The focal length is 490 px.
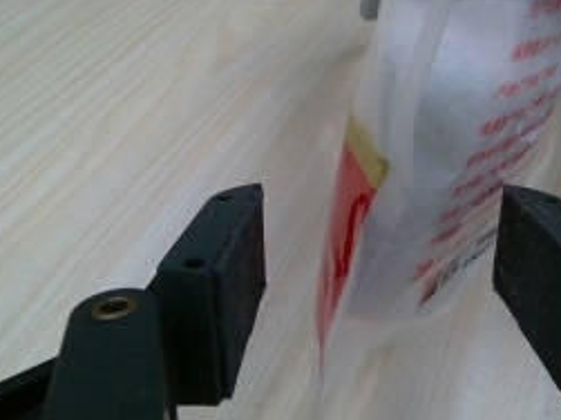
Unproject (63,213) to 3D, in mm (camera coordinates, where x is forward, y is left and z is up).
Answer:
(214, 88, -2)

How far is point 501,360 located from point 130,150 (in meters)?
0.186

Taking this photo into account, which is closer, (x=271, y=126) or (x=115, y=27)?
(x=271, y=126)

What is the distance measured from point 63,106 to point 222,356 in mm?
211

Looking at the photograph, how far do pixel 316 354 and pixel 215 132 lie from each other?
0.405 feet

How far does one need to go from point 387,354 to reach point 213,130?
13.8cm

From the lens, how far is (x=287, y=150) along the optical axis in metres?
0.240

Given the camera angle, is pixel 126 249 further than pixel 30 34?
No

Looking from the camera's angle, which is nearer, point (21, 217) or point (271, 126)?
point (21, 217)

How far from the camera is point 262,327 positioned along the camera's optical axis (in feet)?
0.597

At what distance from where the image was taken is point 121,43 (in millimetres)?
290

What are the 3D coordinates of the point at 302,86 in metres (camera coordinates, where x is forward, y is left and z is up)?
(0.272, -0.013, 0.069)

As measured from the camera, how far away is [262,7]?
1.054 ft

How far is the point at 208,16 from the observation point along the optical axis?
31.2 cm

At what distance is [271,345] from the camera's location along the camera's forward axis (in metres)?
0.177

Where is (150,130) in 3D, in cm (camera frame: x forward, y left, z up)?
(24.6, 6.1, 3.8)

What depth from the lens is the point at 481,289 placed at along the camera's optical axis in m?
0.191

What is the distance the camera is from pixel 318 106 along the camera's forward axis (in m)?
0.262

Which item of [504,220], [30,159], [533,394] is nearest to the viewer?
[504,220]

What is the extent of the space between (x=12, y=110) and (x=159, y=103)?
67 mm

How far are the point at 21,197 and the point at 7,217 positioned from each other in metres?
0.011

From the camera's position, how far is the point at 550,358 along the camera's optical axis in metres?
0.082

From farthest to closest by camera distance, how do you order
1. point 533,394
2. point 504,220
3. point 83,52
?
point 83,52, point 533,394, point 504,220
